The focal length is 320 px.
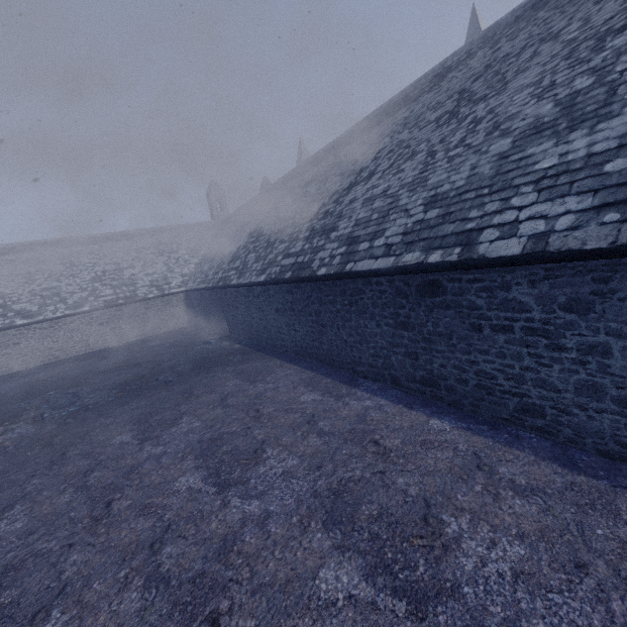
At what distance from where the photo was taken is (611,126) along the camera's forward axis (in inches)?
175

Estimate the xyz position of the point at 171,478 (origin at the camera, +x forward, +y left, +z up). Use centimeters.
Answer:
(577, 258, -301)

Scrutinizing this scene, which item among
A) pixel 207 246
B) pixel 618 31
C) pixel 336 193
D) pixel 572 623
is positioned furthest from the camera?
pixel 207 246

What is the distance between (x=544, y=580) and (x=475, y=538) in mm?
657

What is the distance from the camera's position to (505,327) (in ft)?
16.3

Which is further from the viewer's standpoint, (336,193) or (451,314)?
(336,193)

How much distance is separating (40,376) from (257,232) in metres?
14.2

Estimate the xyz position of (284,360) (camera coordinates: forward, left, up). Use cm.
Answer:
(1154, 104, -168)

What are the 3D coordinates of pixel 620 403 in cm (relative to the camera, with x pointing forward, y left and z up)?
(401, -388, -114)

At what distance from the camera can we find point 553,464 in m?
4.39

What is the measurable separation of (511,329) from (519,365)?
0.59m

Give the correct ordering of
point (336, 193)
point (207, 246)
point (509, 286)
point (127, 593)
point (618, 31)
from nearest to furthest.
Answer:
point (127, 593), point (509, 286), point (618, 31), point (336, 193), point (207, 246)

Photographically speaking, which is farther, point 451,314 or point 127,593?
point 451,314

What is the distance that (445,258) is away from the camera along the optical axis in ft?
17.8

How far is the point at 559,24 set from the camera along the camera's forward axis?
699 cm

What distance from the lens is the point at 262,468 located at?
18.2ft

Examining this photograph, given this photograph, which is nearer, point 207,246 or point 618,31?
point 618,31

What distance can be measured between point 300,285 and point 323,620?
8.01 m

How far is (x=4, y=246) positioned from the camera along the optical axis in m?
24.6

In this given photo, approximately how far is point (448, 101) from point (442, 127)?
1481 millimetres

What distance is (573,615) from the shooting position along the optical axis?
272cm

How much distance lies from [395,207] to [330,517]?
6.54 meters

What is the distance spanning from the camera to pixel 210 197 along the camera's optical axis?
32.5 m
